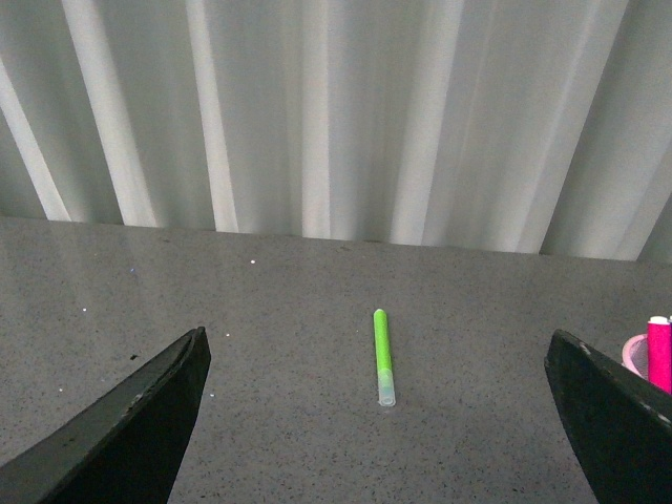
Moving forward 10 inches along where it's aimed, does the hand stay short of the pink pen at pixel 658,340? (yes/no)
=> No
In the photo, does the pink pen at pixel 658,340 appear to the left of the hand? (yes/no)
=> No
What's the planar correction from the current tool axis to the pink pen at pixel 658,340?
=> Right 10.4 inches and down 6.5 inches
